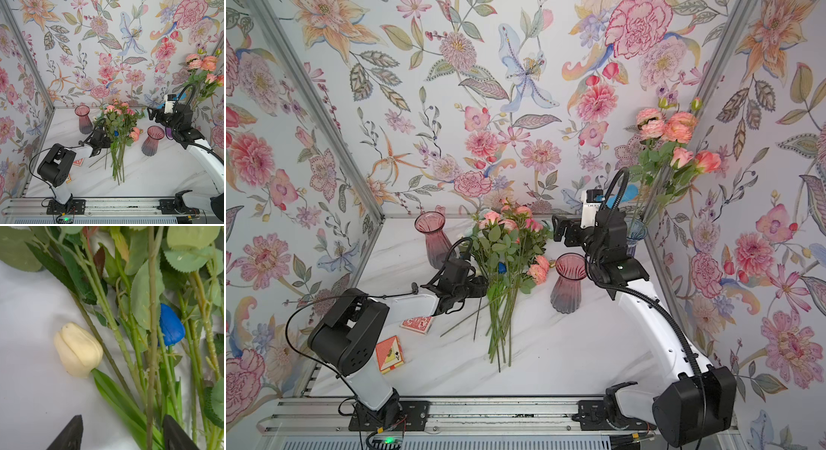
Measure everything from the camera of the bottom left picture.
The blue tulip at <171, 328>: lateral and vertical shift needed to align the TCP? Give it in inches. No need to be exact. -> right: 2 in / up: 2 in
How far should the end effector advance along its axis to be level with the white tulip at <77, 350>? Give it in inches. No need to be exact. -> 1 in
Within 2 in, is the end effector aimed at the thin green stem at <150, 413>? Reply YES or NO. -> YES
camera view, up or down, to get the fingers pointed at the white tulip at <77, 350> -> up
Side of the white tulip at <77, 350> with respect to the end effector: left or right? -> left
